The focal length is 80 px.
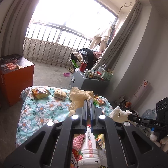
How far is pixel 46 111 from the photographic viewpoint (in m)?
0.336

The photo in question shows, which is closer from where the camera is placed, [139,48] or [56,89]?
[56,89]

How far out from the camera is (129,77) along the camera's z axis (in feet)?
4.648

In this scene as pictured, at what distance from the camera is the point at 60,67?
2.198 metres

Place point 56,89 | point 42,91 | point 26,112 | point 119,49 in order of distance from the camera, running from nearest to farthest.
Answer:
point 26,112
point 42,91
point 56,89
point 119,49

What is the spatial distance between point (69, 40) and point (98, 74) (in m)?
1.354

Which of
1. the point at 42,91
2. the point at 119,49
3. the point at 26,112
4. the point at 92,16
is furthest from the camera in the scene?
the point at 92,16

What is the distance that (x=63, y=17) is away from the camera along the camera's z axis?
1.559m

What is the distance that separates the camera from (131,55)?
3.820ft

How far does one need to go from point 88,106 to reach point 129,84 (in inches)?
68.46

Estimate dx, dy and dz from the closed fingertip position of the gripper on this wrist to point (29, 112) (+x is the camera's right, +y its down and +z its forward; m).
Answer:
(-0.257, 0.100, 0.149)

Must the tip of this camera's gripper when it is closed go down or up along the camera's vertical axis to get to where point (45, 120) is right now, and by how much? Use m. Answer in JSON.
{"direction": "down", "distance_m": 0.131}

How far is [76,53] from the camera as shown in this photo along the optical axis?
1.671m

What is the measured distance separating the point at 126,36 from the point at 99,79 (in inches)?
40.78

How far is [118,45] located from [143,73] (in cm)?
88.0

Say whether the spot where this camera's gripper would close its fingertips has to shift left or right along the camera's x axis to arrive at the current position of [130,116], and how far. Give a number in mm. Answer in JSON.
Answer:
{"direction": "right", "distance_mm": 127}

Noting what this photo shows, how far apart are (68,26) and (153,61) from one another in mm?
2357

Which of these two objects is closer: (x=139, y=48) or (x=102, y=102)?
(x=102, y=102)

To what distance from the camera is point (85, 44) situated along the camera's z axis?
2141mm

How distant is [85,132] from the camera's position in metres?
0.068

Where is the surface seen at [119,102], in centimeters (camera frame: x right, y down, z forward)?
(76.5, 40.5, 156.0)

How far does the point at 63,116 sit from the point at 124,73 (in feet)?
4.228

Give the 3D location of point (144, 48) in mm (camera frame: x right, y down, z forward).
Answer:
(1182, -703, 1111)

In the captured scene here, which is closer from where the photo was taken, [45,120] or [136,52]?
[45,120]

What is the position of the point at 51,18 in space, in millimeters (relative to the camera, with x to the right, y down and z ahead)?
(-893, -1724, 1439)

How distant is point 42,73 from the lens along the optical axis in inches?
59.89

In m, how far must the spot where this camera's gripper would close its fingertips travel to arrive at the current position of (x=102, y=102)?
0.466
